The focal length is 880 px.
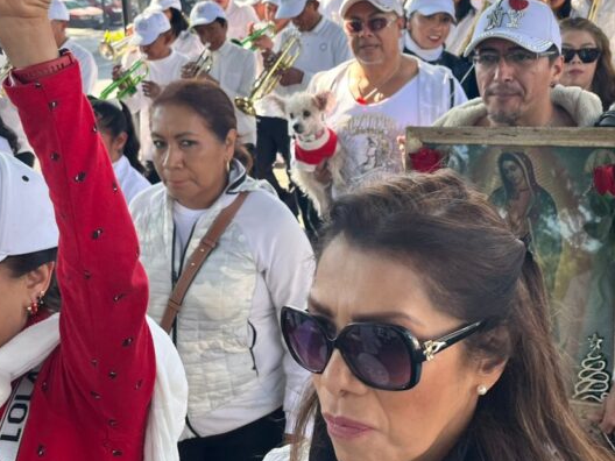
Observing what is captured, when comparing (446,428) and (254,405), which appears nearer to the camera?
(446,428)

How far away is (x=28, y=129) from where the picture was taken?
5.01ft

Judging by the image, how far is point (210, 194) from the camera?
10.4 feet

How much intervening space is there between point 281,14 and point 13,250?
6291 mm

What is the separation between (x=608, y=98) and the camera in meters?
4.09

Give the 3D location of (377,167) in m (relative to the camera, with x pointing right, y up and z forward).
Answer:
(0.35, 0.32, 4.40)

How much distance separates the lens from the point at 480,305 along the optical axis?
5.05 ft

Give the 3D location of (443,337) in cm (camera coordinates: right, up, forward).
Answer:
(23, -18, 149)

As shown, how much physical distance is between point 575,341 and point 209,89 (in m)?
1.56

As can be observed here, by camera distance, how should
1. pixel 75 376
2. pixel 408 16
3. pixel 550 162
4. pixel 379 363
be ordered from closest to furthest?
pixel 379 363
pixel 75 376
pixel 550 162
pixel 408 16

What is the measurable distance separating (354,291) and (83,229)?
1.63 ft

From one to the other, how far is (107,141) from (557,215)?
2.46 m

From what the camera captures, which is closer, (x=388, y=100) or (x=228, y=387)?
(x=228, y=387)

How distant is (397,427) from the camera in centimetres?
150

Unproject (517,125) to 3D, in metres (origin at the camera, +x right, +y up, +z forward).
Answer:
(0.71, 0.36, 2.95)

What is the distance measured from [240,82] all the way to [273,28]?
135 centimetres

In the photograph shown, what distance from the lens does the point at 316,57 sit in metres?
7.76

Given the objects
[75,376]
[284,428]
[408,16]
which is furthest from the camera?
[408,16]

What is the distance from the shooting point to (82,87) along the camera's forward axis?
5.11 feet

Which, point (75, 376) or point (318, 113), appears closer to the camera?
point (75, 376)

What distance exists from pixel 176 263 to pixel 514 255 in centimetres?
169

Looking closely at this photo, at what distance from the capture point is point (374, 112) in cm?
450

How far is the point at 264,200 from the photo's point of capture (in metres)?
3.15
